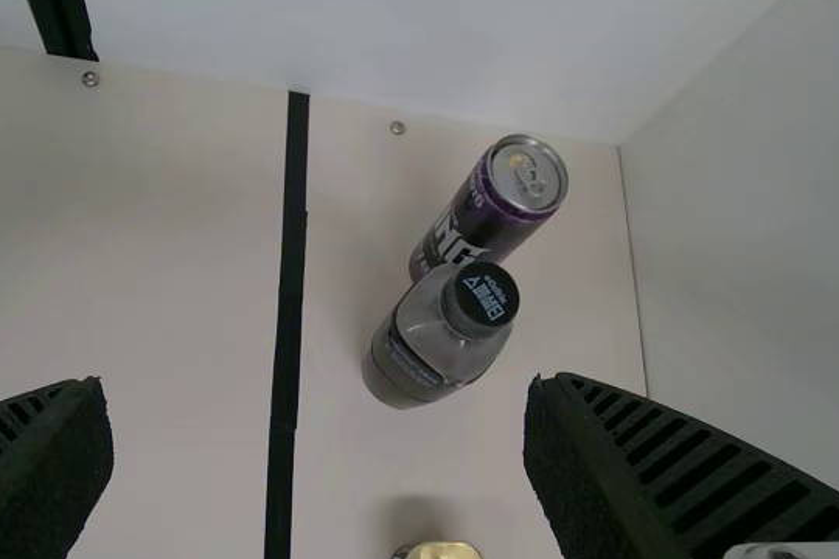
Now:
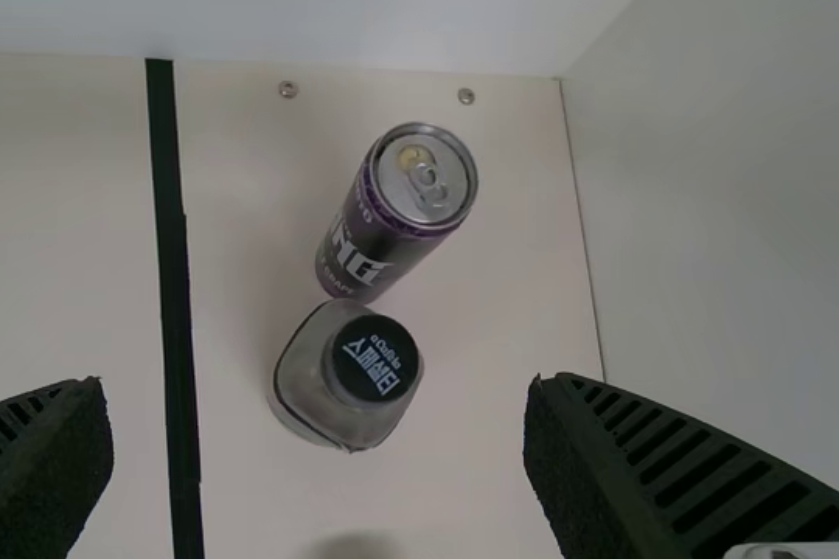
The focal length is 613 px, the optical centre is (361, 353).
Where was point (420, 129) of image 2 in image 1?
[526, 141]
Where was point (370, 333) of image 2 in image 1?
[484, 273]
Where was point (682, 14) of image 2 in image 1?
[728, 93]
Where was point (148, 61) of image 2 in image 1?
[290, 93]
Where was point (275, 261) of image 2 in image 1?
[376, 258]
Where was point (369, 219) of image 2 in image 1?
[479, 204]
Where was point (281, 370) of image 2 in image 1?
[400, 310]
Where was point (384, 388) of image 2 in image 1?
[492, 316]
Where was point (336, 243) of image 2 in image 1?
[439, 234]
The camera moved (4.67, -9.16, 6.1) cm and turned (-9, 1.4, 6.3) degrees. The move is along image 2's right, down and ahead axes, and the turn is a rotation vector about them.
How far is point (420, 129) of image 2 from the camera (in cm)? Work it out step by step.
In image 1: (526, 141)
Lens distortion: small
With the camera's turn undone = (526, 141) rotated by (9, -1.4, -6.3) degrees = (490, 10)
Shift in y = 10 - 129 = -119 px
Pixels from centre = 10 - 353 = -343 px
Depth = (focal length * move down - pixels from centre * move ahead) / shift = (613 * (-9.16) - (-343) * 6.1) / (-119) = (-5615.08 - (-2092.3)) / (-119) = -3522.78 / (-119) = 29.6 cm
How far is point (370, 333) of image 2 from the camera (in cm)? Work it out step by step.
In image 1: (484, 273)
Lens distortion: small
With the camera's turn undone = (484, 273) rotated by (9, -1.4, -6.3) degrees = (457, 160)
Shift in y = 160 - 333 = -173 px
Pixels from centre = 160 - 353 = -193 px
Depth = (focal length * move down - pixels from centre * move ahead) / shift = (613 * (-9.16) - (-193) * 6.1) / (-173) = (-5615.08 - (-1177.3)) / (-173) = -4437.78 / (-173) = 25.7 cm
